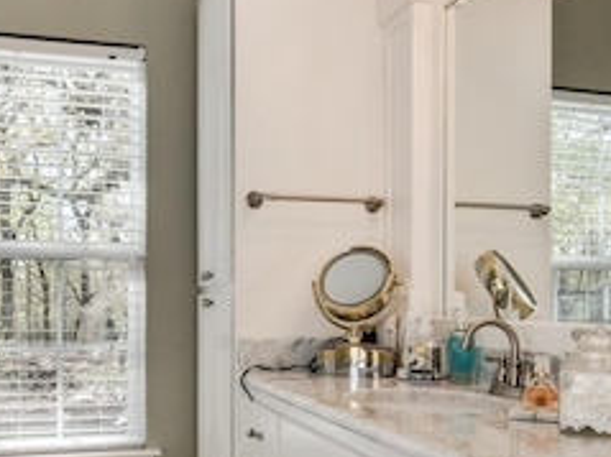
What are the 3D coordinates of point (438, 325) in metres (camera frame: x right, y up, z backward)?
(0.36, -0.28, -2.04)

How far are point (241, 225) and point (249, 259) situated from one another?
0.32 ft

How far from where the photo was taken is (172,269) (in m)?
2.64

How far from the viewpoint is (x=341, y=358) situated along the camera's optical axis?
209cm

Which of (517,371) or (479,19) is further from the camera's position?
(479,19)

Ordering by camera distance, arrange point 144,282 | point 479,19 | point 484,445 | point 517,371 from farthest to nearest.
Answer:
point 144,282 > point 479,19 > point 517,371 > point 484,445

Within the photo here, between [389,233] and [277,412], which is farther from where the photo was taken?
[389,233]

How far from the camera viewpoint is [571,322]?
1616 mm

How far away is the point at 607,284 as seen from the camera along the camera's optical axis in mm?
1545

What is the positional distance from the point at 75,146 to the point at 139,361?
2.58ft

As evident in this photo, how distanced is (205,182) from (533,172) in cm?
116

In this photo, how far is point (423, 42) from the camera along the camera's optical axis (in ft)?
7.13

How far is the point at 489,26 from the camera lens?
1.97m

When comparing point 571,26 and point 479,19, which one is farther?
point 479,19

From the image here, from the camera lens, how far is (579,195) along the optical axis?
1.62 metres

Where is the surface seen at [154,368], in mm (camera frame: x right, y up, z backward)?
(-544, -511, -2587)

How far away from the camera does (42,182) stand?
253 cm

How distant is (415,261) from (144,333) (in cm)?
104

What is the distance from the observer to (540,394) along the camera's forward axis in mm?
1333

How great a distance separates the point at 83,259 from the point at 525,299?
60.1 inches

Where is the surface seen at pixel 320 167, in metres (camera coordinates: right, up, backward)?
(0.04, 0.17, -2.26)

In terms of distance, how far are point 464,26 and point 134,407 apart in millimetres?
1647

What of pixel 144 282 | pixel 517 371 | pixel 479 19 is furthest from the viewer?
pixel 144 282
